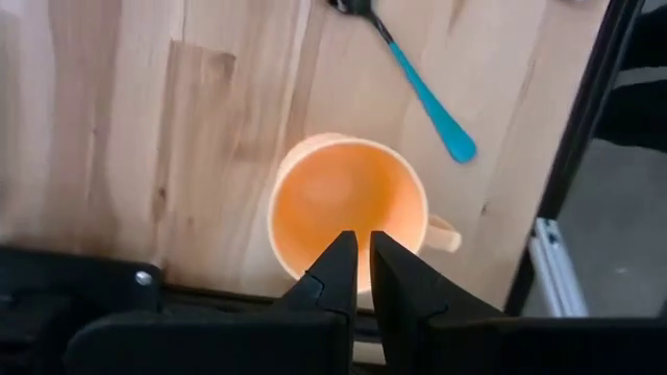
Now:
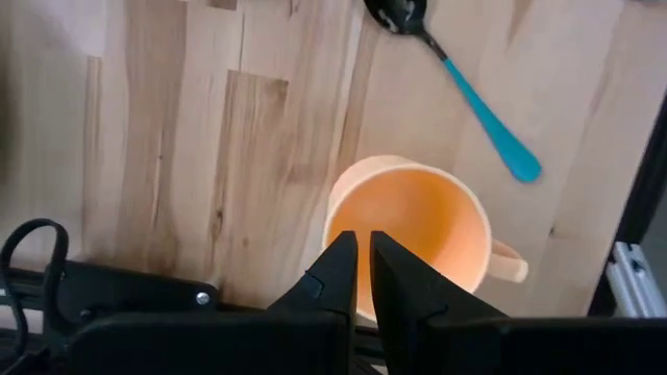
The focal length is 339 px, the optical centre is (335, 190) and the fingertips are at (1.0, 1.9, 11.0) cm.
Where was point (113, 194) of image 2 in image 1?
[38, 171]
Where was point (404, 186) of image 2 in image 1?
[349, 161]
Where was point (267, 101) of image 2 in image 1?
[213, 75]
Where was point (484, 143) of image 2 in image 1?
[425, 124]
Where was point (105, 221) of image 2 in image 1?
[29, 200]
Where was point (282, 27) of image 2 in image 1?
out of view
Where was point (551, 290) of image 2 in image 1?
[481, 260]
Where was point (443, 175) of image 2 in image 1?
[385, 150]
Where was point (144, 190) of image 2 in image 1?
[75, 167]
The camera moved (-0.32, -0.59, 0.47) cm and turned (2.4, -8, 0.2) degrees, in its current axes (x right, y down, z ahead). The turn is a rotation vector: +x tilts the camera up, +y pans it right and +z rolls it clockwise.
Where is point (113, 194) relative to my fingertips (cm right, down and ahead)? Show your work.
In image 1: (38, 171)
Lens distortion: small
With the camera's turn undone = (38, 171) rotated by (-2.4, 8, -0.2) degrees = (113, 187)
Shift in y = 187 - 194 = -7 px, too small to triangulate
Depth ~ 25.7 cm
Right of the camera ~ -17.1 cm
Down from the camera ~ 0.3 cm
Offset = (right, down, depth) - fingertips = (-17.1, 0.3, 25.7) - (1.0, 1.9, 11.0) = (-18.1, -1.6, 14.7) cm
Between the fingers? no
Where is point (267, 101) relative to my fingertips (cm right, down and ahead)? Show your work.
In image 1: (213, 75)
Lens distortion: small
With the camera's turn undone = (213, 75) rotated by (-2.4, 8, -0.2) degrees = (265, 95)
Shift in y = 95 - 101 = -6 px, too small to triangulate
Depth ~ 24.6 cm
Right of the camera = (x - centre x) * depth / focal length = (267 - 335) * 24.6 / 339 = -4.9 cm
Down from the camera = (y - centre y) * depth / focal length = (101 - 190) * 24.6 / 339 = -6.5 cm
Offset = (right, down, depth) - fingertips = (-4.9, -6.5, 24.6) - (1.0, 1.9, 11.0) = (-5.9, -8.4, 13.6) cm
Between the fingers? no
